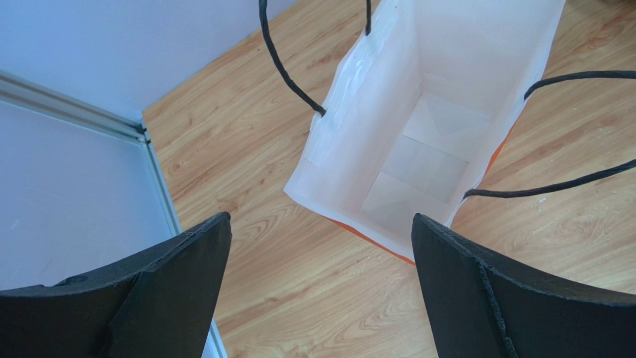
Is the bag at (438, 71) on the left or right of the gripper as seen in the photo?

Right.

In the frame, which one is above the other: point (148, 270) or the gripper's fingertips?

The gripper's fingertips.

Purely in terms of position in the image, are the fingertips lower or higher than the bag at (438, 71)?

Lower.

